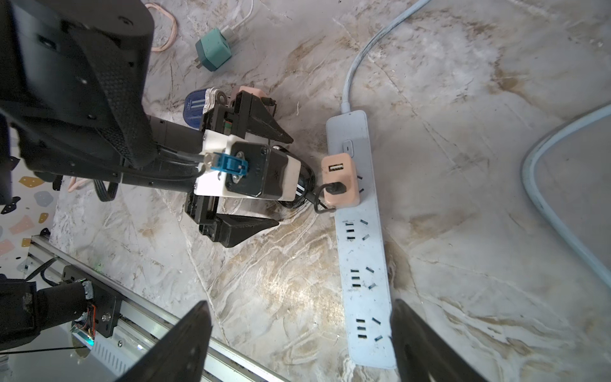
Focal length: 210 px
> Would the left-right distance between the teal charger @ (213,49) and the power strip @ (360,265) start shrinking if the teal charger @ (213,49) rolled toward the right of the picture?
yes
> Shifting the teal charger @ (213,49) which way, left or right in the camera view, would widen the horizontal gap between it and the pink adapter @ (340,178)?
left
